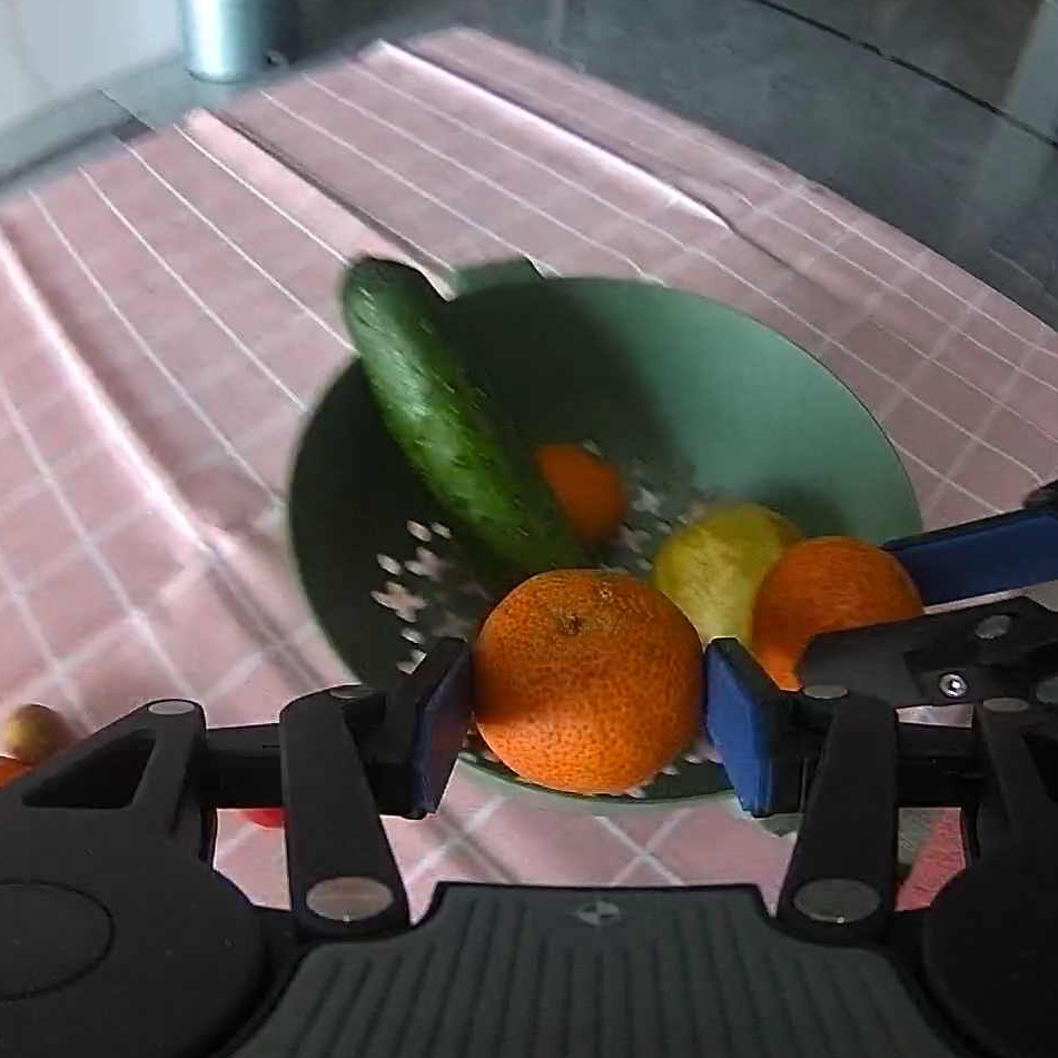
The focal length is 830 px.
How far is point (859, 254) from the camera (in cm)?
48.7
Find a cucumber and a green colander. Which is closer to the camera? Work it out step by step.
Cucumber: at (471, 457), depth ≈ 25.0 cm
Green colander: at (700, 403), depth ≈ 32.5 cm
Compare the depths: 25.0 < 32.5
Answer: cucumber
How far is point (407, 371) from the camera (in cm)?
24.3
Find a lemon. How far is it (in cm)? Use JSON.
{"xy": [712, 563], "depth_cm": 25.5}
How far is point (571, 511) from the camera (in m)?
0.289
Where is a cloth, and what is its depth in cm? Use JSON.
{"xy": [1, 483], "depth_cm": 30.0}
